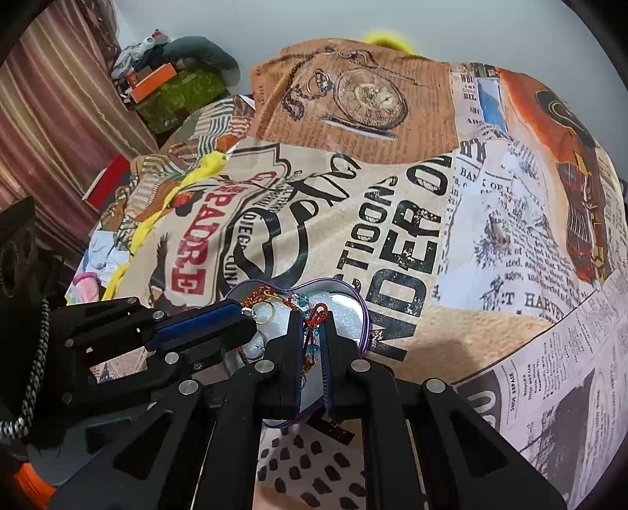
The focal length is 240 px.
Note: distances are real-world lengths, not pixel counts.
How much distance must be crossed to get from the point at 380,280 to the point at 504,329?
0.314 feet

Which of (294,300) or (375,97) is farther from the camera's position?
(375,97)

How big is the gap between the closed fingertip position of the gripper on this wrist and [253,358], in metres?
0.05

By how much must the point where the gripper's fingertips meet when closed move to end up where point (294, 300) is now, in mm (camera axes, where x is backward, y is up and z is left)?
(-31, 9, 9)

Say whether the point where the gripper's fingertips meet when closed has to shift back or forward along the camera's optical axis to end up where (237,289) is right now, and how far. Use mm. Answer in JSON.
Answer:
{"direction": "forward", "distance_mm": 38}

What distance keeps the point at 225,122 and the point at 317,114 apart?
57.1 cm

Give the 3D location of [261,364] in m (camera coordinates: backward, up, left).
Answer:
(-0.079, -0.037, 0.016)

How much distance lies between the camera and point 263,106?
34.9 centimetres

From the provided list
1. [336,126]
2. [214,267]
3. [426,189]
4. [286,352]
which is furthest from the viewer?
[336,126]

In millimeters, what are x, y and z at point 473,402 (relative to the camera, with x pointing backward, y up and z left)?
(-88, -76, -88)

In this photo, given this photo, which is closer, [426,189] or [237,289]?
[237,289]

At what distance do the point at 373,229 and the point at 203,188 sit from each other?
0.21 m

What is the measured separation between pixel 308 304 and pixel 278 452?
104 mm

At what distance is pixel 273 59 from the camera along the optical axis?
34.9 centimetres

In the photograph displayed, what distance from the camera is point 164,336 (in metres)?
0.10

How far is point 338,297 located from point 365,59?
1.516 ft

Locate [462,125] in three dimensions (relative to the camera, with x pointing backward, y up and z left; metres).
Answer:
(-0.304, 0.231, -0.269)

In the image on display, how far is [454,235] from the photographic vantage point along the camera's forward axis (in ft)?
0.54

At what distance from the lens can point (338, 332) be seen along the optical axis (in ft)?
0.46

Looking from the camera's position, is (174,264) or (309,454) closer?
(309,454)

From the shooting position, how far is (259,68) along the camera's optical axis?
0.36 metres

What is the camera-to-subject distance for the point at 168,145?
0.83 metres

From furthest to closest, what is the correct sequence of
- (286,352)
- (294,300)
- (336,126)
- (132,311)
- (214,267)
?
(336,126)
(214,267)
(294,300)
(132,311)
(286,352)

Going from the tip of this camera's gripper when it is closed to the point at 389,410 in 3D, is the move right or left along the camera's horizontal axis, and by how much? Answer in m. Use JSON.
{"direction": "right", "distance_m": 0.023}

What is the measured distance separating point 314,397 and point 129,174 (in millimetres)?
1003

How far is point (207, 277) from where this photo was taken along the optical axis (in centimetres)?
21.8

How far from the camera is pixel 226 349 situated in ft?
0.38
